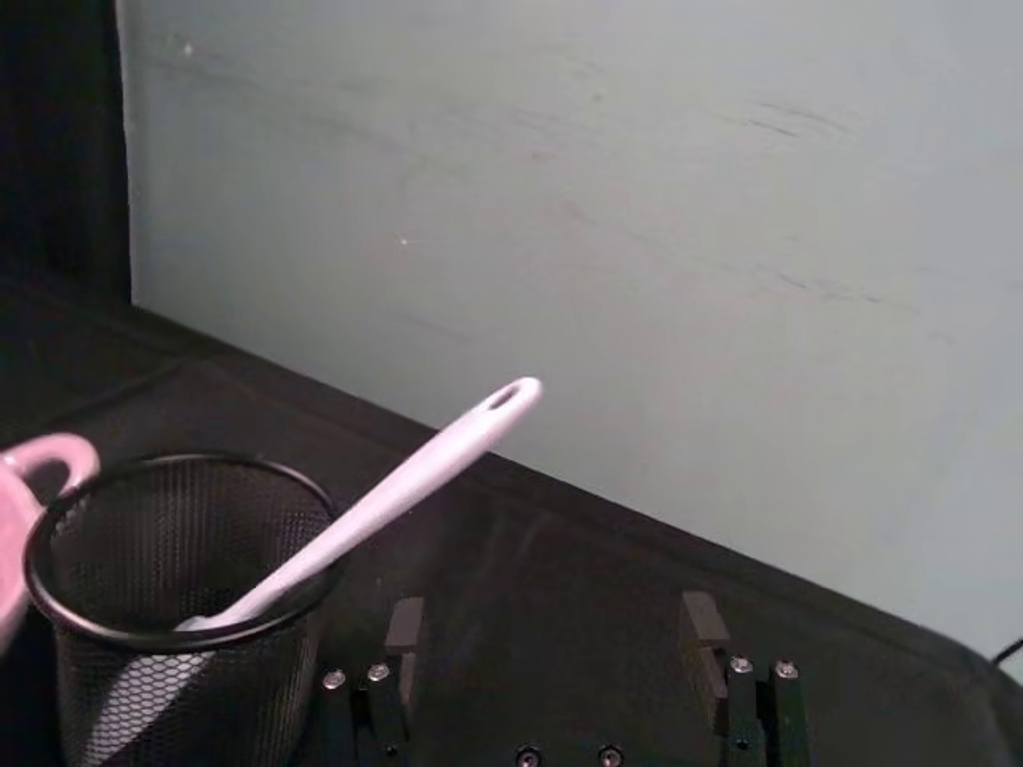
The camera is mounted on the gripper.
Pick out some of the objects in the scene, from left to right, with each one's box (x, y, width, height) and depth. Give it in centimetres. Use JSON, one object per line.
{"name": "black mesh cup", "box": [26, 454, 314, 313], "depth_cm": 22.0}
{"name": "white spatula", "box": [86, 377, 456, 388], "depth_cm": 17.5}

